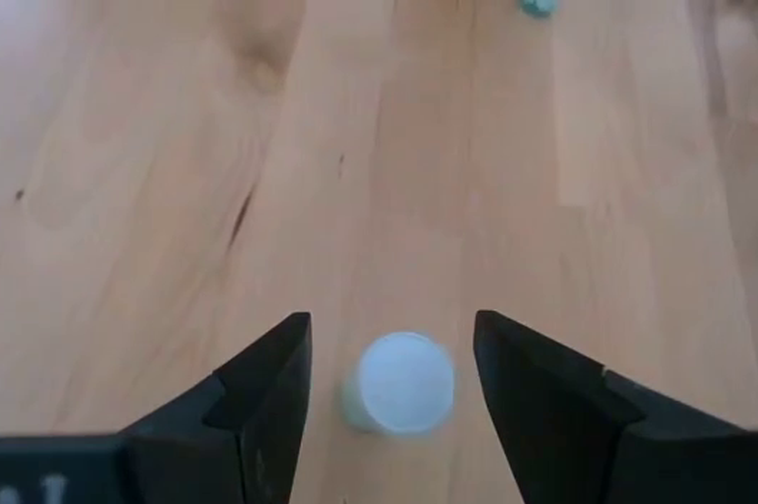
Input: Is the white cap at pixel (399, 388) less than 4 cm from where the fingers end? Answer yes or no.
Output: Yes
